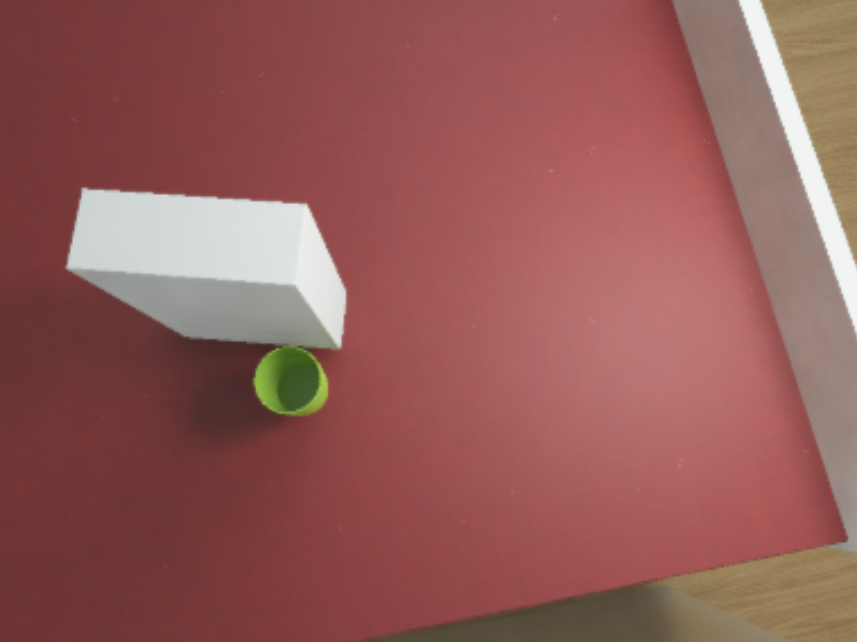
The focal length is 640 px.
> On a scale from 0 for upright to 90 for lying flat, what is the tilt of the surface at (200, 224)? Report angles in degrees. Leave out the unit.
90
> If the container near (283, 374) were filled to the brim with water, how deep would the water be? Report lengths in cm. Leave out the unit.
7.3
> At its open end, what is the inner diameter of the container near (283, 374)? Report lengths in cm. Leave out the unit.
6.4
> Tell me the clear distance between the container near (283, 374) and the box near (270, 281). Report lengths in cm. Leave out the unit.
1.5
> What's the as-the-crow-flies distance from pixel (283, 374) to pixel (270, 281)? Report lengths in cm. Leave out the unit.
24.7
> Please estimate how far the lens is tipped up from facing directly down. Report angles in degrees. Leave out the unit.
14
